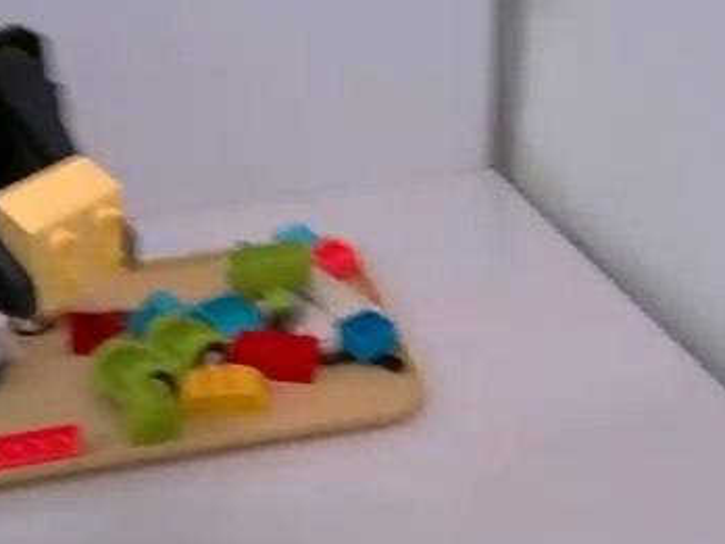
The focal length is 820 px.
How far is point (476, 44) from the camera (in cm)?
84.5
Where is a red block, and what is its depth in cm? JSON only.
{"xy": [284, 355], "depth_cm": 58.1}
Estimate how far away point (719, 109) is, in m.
0.554
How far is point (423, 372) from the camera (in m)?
0.587
